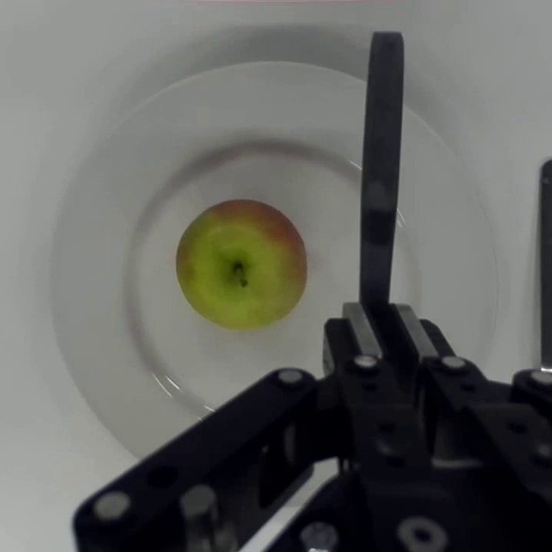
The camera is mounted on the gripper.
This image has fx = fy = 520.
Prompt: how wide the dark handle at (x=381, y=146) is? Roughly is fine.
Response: 12 millimetres

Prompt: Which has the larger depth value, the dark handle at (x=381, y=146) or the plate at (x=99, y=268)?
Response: the plate

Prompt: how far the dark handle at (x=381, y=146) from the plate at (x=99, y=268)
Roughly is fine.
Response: 205 millimetres

